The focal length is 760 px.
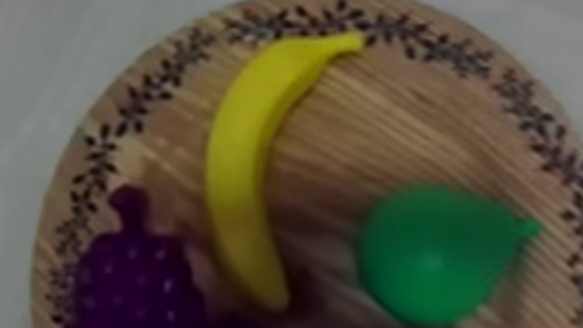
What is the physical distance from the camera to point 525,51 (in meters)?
0.405

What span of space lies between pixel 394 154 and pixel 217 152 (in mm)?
93

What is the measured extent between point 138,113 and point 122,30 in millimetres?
60

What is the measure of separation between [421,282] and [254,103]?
0.123m

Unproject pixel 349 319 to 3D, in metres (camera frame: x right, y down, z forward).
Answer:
(0.030, 0.079, 0.379)

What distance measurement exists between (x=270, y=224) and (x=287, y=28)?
11.0cm

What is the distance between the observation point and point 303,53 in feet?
1.278

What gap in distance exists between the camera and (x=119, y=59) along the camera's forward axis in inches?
17.24

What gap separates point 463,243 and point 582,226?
0.080m

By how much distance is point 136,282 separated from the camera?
0.354 meters

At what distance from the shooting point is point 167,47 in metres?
0.425

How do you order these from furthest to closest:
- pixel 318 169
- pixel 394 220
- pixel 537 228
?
1. pixel 318 169
2. pixel 537 228
3. pixel 394 220

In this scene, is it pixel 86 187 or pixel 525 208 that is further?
pixel 86 187

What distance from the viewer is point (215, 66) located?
419 mm

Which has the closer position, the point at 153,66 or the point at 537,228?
the point at 537,228

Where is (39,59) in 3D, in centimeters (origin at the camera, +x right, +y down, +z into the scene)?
(-15.5, -6.6, 44.7)

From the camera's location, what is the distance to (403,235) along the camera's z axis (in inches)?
13.01

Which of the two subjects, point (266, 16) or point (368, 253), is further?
point (266, 16)

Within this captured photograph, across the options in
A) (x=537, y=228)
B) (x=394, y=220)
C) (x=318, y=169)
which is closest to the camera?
(x=394, y=220)

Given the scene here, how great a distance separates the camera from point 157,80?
0.421m

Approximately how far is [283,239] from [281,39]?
0.363 ft

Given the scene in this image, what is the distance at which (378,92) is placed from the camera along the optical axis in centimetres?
40.4

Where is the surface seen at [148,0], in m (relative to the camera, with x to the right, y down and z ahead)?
(-0.086, -0.099, 0.446)
